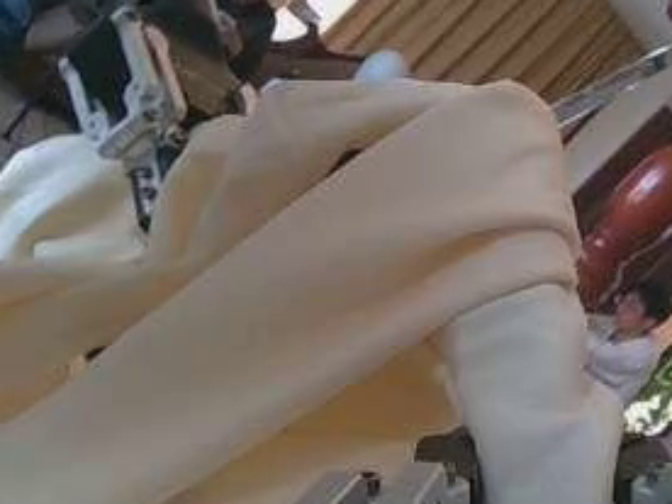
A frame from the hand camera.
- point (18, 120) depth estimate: 3.40 m.
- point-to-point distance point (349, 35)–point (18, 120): 2.36 m.
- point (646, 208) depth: 1.04 m.
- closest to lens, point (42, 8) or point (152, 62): Point (152, 62).
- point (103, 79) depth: 0.38 m.
